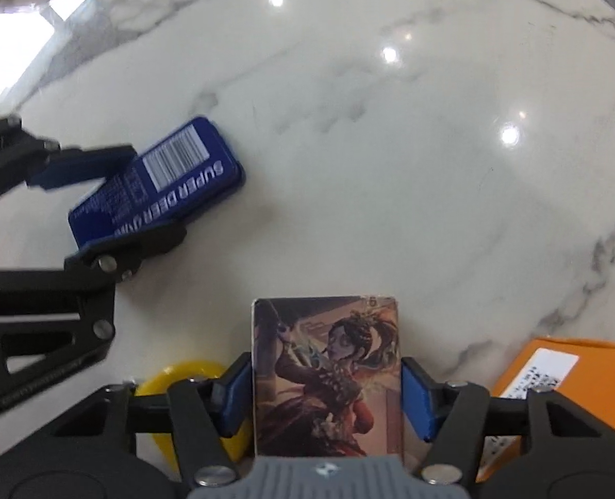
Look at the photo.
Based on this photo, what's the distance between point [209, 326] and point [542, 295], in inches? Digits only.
6.4

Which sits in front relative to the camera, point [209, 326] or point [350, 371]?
point [350, 371]

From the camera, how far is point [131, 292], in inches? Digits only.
7.0

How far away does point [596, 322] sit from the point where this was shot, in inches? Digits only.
6.3

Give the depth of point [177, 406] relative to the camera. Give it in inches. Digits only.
3.1

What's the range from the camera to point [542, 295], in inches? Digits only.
6.5

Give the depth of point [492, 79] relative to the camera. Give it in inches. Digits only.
7.2

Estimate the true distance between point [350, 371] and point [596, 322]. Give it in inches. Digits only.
5.7

